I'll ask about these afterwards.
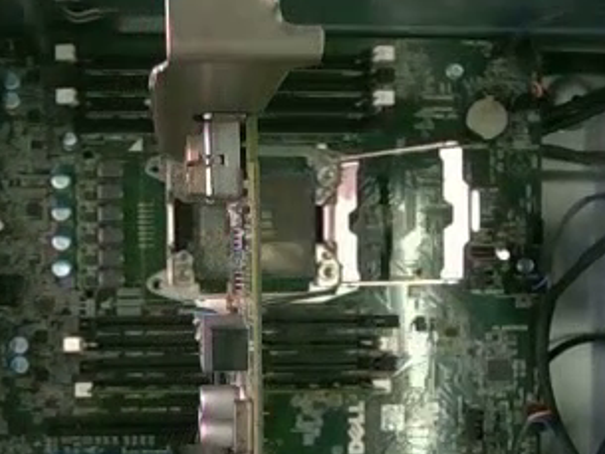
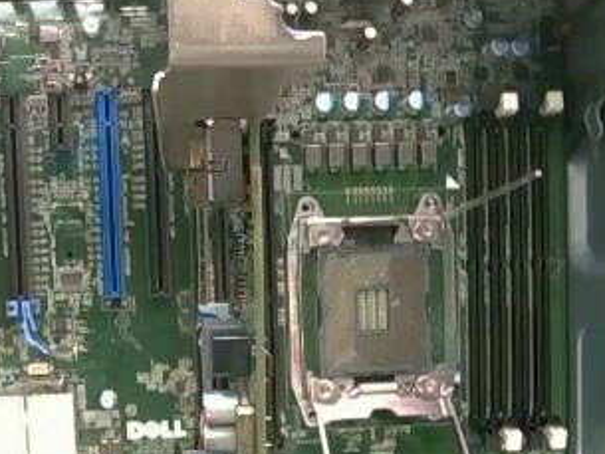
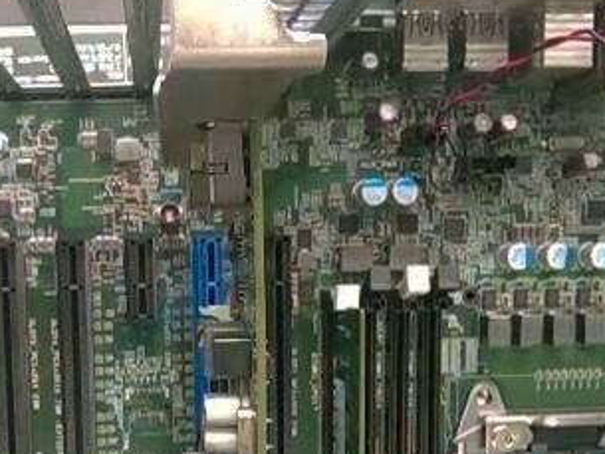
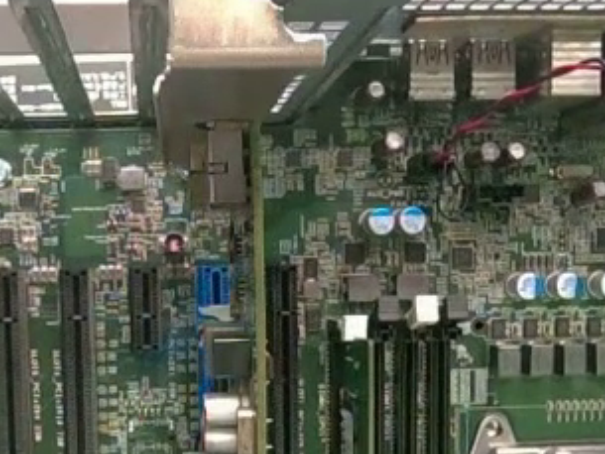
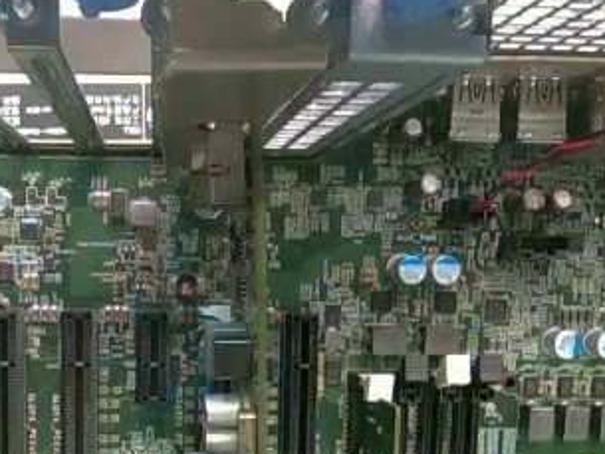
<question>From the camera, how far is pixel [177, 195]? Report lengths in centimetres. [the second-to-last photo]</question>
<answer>About 23.7 cm.</answer>
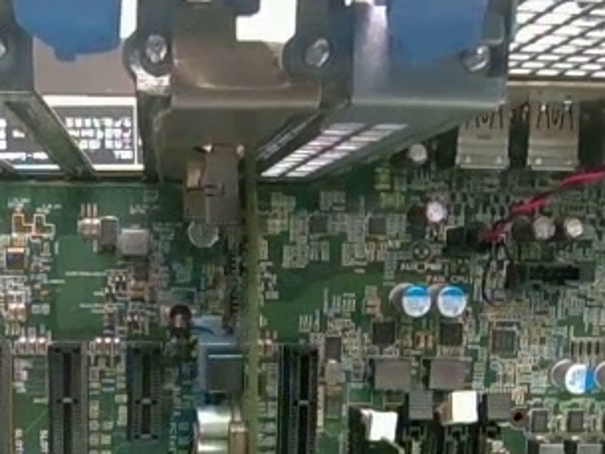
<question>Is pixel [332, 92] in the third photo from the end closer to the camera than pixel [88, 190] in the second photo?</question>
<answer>Yes.</answer>
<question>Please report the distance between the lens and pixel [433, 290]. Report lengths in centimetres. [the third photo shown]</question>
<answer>About 23.8 cm.</answer>
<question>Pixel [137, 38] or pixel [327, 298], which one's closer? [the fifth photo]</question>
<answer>Pixel [137, 38].</answer>
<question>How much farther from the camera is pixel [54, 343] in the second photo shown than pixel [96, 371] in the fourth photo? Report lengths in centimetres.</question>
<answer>10.4 cm.</answer>
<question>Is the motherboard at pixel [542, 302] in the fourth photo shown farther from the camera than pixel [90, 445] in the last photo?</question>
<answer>Yes.</answer>
